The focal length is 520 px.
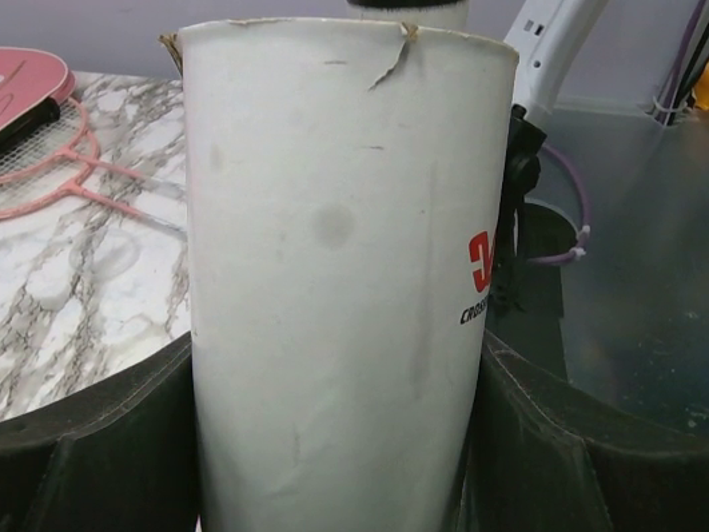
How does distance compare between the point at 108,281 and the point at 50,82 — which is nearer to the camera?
the point at 108,281

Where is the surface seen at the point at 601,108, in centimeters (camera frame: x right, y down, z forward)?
(34.8, -22.1, 72.6)

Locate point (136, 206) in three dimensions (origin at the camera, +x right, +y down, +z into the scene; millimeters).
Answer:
(-243, -66, 587)

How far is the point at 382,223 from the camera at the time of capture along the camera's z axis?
0.265ft

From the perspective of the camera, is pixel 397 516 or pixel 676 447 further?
pixel 397 516

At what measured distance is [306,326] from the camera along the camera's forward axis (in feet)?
0.277

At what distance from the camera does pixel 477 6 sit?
0.686 metres

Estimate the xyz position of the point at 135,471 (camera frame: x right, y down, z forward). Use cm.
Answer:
(-3.7, 3.4, 8.7)

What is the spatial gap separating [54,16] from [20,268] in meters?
0.481

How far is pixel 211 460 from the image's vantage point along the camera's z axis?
0.103m

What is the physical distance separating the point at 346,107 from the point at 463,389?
0.192ft

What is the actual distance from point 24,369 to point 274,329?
45.5cm

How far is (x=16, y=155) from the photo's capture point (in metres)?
0.634

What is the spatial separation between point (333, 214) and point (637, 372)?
45.0 centimetres

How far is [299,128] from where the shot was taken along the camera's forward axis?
7.6cm

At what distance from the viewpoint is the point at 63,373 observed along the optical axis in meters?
0.442

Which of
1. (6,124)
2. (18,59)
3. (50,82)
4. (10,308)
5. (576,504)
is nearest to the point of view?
(576,504)

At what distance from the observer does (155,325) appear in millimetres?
477

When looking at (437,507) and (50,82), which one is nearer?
(437,507)

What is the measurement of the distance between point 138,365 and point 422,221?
6.8 cm

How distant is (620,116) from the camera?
714mm

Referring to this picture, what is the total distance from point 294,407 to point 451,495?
4.4 centimetres

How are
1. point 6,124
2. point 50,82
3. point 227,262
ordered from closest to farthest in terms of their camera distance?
point 227,262 → point 6,124 → point 50,82
